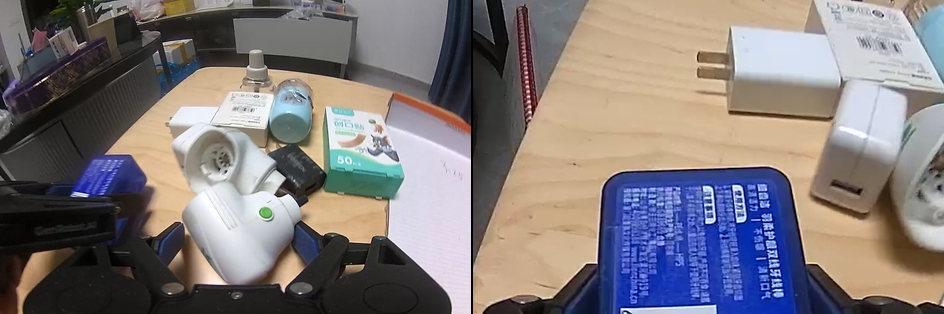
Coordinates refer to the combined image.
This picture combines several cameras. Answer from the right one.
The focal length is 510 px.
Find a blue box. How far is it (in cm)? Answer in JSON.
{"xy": [699, 275], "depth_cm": 12.7}
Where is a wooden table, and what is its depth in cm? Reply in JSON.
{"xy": [672, 3], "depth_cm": 30.1}
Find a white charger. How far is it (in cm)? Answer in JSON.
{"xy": [781, 71], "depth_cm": 22.3}
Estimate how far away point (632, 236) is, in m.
0.134
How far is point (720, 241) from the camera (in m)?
0.133
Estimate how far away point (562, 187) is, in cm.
20.0
